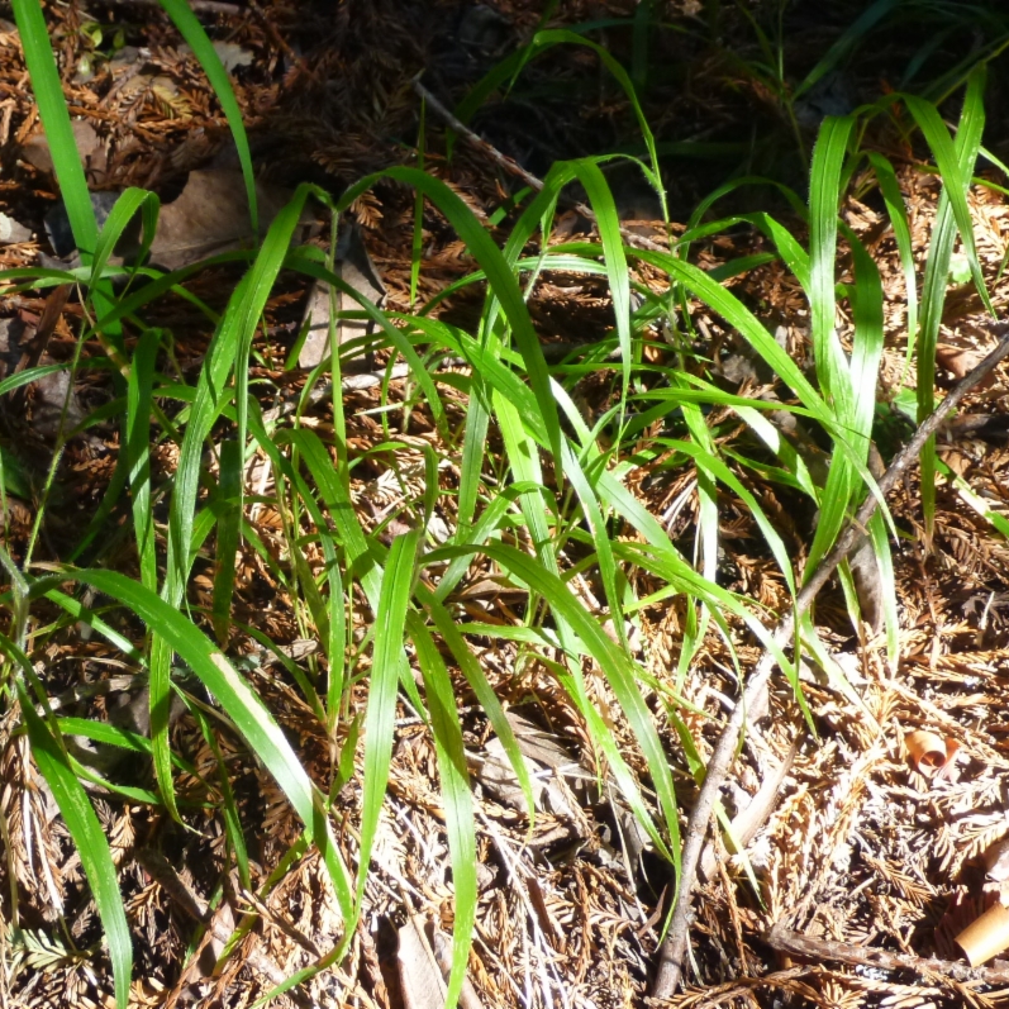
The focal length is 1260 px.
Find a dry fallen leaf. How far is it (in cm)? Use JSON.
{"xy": [210, 218], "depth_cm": 56.8}
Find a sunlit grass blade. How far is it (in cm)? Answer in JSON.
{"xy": [945, 247], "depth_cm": 43.4}
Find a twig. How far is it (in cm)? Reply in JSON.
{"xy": [512, 163], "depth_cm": 54.9}
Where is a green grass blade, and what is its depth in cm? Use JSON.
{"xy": [382, 696], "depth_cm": 36.1}
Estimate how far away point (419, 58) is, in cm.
61.7
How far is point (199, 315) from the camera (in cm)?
54.4
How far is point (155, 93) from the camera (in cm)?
60.9
